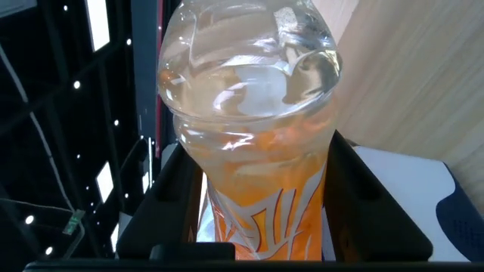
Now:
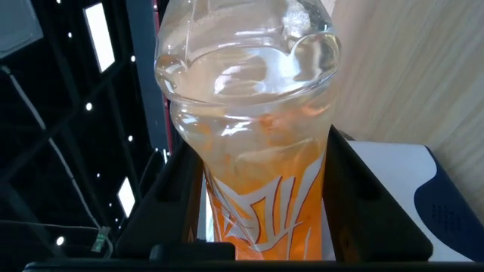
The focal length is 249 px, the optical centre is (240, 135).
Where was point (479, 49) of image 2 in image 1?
out of view
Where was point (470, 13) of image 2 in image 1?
out of view
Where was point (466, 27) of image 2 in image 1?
out of view
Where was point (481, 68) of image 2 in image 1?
out of view
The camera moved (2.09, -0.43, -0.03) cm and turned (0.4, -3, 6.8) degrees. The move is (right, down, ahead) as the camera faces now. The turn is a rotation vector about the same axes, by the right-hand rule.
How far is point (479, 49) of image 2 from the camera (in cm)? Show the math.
In image 1: out of view, so can't triangulate
Depth ≈ 14.3 cm
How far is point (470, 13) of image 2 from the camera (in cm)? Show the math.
In image 1: out of view, so can't triangulate
Depth ≈ 15.0 cm
